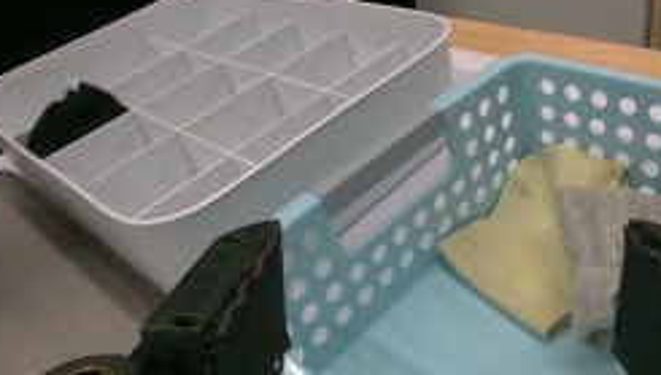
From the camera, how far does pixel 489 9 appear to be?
1.666m

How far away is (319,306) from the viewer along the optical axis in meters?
0.264

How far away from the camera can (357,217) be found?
1.005 ft

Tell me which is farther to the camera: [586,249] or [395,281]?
[395,281]

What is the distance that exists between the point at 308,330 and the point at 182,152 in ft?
0.609

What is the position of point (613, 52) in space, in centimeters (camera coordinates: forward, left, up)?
(48.8, -24.5, 11.7)

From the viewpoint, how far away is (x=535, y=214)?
0.306 m

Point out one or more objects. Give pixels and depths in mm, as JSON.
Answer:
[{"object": "yellow sock", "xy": [524, 246], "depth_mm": 293}]

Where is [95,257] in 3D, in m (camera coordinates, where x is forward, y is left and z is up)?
(0.403, 0.152, -0.047)

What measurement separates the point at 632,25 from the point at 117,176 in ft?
4.660

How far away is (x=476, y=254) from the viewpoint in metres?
0.298

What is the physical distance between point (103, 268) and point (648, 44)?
4.828ft

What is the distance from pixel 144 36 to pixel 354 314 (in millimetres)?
380

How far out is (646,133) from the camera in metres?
0.267

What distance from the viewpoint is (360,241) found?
27.6cm

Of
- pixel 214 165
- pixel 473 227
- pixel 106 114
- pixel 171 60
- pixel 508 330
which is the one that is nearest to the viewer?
pixel 508 330

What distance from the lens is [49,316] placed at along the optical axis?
36.7 cm

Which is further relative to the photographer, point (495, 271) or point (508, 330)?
point (495, 271)
